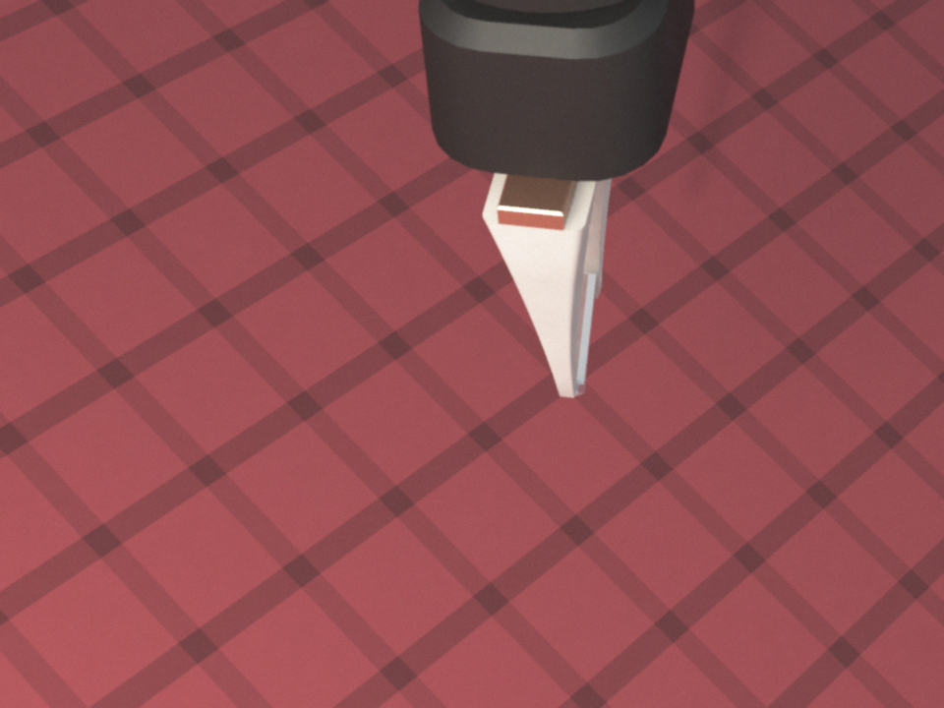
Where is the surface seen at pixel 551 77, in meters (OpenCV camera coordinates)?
(0.018, -0.062, 0.498)

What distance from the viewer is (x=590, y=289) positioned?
626 mm

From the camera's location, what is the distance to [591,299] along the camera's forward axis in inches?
24.66

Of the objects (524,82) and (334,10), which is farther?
(334,10)

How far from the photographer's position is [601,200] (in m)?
0.607

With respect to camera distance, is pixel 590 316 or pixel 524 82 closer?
pixel 524 82

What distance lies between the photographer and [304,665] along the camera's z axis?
0.672 meters

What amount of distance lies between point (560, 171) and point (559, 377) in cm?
9.4

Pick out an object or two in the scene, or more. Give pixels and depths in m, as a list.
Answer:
- hex key [584, 328]: 0.626 m

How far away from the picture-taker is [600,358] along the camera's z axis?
0.782 m

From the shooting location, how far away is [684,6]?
1.761 feet

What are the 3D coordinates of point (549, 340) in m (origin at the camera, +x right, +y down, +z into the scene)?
(0.020, -0.003, 0.581)

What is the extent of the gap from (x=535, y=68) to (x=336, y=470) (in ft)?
0.816

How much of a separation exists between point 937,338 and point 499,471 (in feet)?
0.663

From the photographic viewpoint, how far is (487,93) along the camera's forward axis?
0.506 meters

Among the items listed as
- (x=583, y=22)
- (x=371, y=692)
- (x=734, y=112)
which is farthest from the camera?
(x=734, y=112)

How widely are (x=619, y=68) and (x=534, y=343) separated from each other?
0.286m

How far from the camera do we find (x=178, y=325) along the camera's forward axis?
28.73 inches
